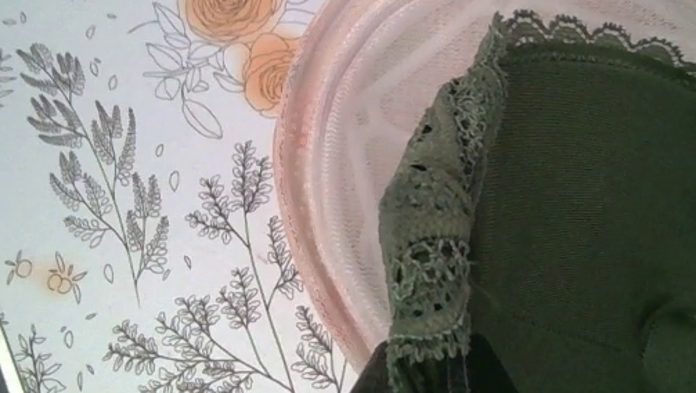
From the camera, how far is point (150, 262)?
Answer:
Close to 211 millimeters.
Which of the two, point (447, 190) or point (253, 162), is further from the camera?
Answer:
Point (253, 162) is the more distant one.
Let me know the depth of point (242, 183).
Answer:
Depth: 211 millimeters.
